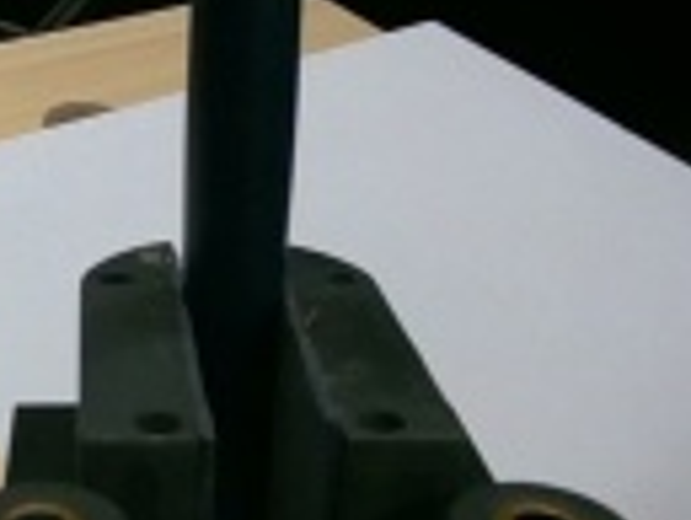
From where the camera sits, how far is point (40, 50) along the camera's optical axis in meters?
0.57

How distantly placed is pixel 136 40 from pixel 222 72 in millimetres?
531

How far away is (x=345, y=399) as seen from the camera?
85 millimetres

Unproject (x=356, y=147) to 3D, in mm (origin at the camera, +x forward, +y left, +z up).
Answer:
(536, -3, 51)

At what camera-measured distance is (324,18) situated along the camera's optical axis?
2.275 feet

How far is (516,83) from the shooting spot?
0.64 meters

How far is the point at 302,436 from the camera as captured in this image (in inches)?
3.49

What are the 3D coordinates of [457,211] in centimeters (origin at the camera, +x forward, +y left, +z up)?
(51.6, -4.5, 2.1)

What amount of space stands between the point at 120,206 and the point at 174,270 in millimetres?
342

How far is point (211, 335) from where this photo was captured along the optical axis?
0.329 feet

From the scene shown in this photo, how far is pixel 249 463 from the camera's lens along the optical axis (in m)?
0.10

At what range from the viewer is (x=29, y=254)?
15.75 inches

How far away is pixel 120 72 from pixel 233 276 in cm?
49.3

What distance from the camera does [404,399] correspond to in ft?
0.28

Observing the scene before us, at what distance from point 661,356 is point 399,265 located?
0.343 feet

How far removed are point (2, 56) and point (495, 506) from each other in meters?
0.52

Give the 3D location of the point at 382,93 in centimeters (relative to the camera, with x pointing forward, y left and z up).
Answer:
(58.6, -1.6, 8.2)
